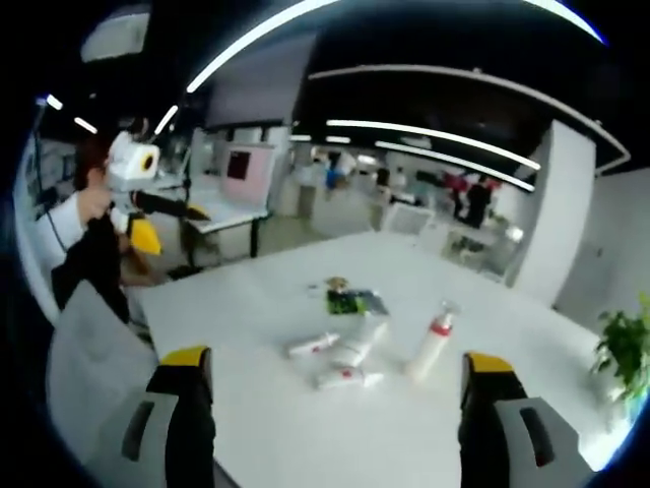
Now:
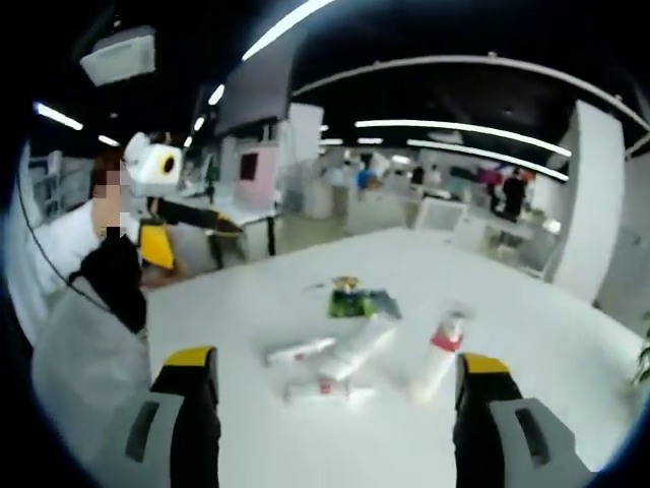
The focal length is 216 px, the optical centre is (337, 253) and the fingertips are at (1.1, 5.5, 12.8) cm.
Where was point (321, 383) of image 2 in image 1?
[341, 370]
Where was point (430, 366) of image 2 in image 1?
[425, 351]
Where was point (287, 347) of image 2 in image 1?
[306, 340]
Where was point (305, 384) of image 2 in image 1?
[326, 372]
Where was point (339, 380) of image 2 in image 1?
[355, 367]
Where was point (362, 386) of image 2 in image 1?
[373, 371]
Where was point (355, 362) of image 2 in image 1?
[363, 352]
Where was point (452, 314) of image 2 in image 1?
[445, 309]
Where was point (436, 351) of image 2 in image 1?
[431, 337]
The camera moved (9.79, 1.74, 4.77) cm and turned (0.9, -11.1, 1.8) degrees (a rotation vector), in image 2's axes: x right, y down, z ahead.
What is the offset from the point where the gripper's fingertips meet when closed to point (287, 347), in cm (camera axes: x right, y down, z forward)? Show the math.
In image 1: (306, 340)
Lens distortion: small
Corrected for the turn = (306, 340) rotated by (-0.9, 11.1, -1.8) degrees = (351, 344)
Disparity in x = 351 − 287 = 64 px
Pixels from centre = 351 − 337 = 14 px
Depth = (focal length × move right − pixels from centre × move ahead) ÷ disparity = (216 × 9.79 − 14 × 4.77) ÷ 64 = (2114.64 − 66.78) ÷ 64 = 2047.86 ÷ 64 = 32.0 cm
Right of the camera ≈ -8.0 cm
Down from the camera ≈ 15.1 cm
Offset = (right, down, depth) − fingertips = (-8.0, 15.1, 32.0) − (1.1, 5.5, 12.8) = (-9.1, 9.6, 19.2) cm
Between the fingers? no
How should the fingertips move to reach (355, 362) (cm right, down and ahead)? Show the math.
In image 1: (363, 352)
Lens distortion: small
Corrected for the turn = (363, 352) rotated by (-0.9, 11.1, -1.8) degrees = (411, 359)
Disparity in x = 411 − 355 = 56 px
Pixels from centre = 411 − 337 = 74 px
Depth = (focal length × move right − pixels from centre × move ahead) ÷ disparity = (216 × 9.79 − 74 × 4.77) ÷ 56 = (2114.64 − 352.98) ÷ 56 = 1761.66 ÷ 56 = 31.5 cm
Right of the camera ≈ 2.9 cm
Down from the camera ≈ 17.5 cm
Offset = (right, down, depth) − fingertips = (2.9, 17.5, 31.5) − (1.1, 5.5, 12.8) = (1.8, 12.0, 18.7) cm
Between the fingers? no
